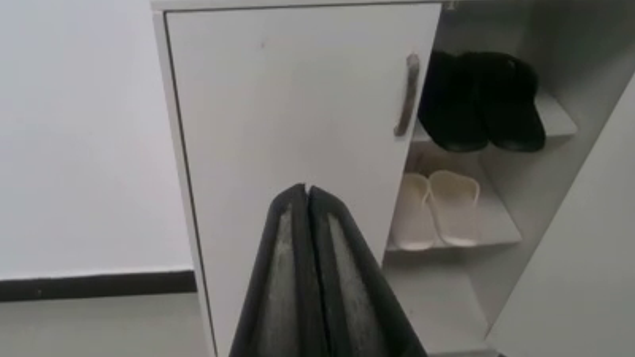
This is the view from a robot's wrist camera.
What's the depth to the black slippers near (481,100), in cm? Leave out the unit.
72.3
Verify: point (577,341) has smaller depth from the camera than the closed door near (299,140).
no
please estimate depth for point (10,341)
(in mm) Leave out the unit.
1001
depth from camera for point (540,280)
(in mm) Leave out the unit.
793
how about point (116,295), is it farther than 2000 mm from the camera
no
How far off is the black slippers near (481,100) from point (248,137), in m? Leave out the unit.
0.341
